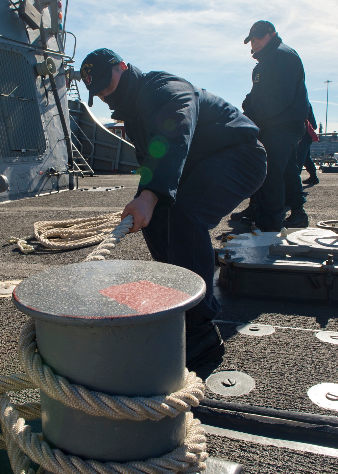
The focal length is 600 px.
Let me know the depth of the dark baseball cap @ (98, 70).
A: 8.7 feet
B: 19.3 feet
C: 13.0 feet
A
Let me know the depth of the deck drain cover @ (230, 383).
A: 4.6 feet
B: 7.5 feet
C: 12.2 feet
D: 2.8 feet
B
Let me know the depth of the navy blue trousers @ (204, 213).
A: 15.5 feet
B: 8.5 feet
B
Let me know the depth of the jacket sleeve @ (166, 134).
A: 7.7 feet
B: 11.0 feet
A
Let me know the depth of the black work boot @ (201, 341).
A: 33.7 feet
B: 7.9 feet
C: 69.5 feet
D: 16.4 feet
B
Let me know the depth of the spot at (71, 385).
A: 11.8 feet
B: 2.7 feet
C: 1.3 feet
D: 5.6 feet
D
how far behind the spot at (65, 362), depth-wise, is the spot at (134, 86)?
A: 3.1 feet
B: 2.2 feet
A
